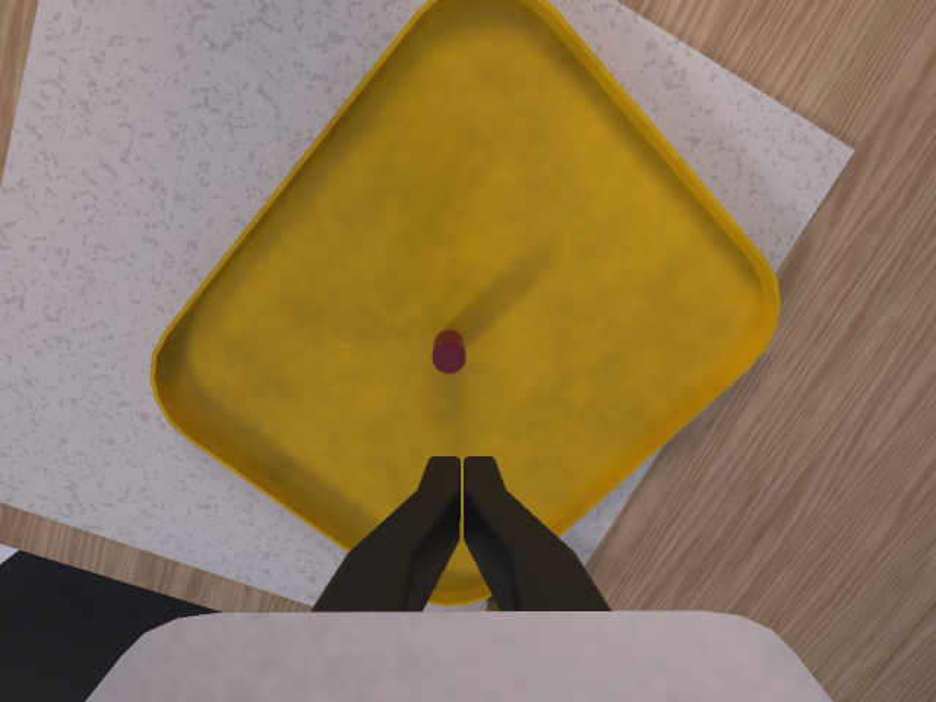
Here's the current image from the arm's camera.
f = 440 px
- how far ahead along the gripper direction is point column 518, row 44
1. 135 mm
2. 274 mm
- 1
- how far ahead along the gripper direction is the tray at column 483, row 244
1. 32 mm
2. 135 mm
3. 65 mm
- 2
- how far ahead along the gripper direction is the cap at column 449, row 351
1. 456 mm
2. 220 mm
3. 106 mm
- 3
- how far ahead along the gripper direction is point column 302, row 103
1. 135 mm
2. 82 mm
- 1
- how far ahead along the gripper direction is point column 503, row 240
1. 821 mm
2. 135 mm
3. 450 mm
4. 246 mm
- 2
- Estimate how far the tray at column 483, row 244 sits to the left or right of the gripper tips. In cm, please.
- 1.2 cm to the right
